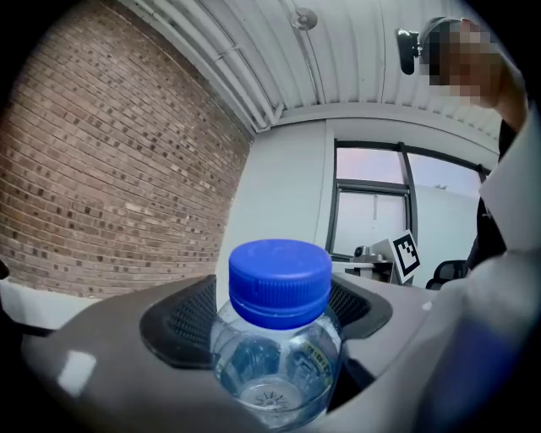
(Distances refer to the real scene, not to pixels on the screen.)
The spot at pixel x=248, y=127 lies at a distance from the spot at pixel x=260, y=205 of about 4 feet.
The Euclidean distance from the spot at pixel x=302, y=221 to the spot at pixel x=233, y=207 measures 3 feet.
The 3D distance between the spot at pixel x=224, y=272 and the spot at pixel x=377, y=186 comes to 7 feet.
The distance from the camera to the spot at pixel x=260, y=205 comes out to 5 feet.
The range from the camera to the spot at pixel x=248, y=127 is 5 feet.
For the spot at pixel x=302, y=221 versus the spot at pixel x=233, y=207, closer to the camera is the spot at pixel x=302, y=221.
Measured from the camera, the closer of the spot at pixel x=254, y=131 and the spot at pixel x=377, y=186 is the spot at pixel x=377, y=186.
